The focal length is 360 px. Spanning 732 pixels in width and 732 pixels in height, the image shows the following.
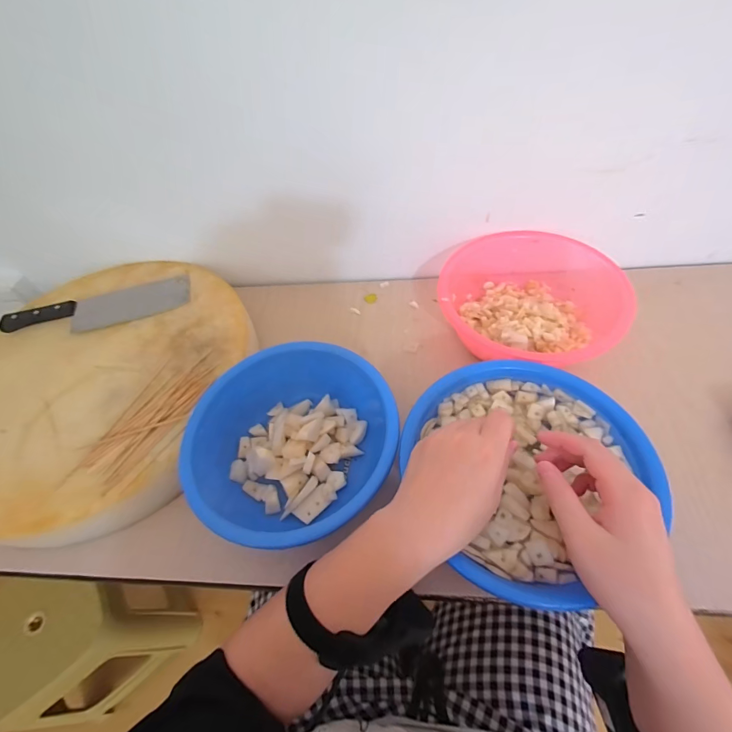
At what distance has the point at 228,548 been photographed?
39.2cm

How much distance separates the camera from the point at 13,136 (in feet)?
2.716

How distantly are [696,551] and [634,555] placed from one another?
0.636ft

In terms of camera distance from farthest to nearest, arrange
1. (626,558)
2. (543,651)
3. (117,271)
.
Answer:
(117,271)
(543,651)
(626,558)

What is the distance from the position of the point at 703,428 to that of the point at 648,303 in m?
0.203

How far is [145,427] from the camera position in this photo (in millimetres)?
417

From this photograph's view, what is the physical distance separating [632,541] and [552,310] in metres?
0.312

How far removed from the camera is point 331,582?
277 millimetres

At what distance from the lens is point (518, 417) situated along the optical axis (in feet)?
1.228

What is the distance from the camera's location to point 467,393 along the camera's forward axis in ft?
1.304

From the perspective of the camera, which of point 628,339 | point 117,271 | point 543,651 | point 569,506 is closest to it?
point 569,506

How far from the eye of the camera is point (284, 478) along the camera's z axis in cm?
40.9

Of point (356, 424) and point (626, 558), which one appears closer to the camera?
point (626, 558)

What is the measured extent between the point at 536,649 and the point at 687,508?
0.249m

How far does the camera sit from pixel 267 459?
0.411m

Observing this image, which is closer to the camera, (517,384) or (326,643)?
(326,643)

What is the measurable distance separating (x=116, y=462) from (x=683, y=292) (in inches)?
30.51

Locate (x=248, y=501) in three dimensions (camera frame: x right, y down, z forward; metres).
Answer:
(-0.130, 0.150, 0.402)

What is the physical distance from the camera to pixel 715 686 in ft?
0.702

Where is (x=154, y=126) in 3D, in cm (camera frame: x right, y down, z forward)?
(-48.2, -54.7, 82.7)

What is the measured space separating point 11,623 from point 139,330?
2.441ft

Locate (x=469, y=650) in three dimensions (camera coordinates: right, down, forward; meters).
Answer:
(0.133, 0.365, 0.465)
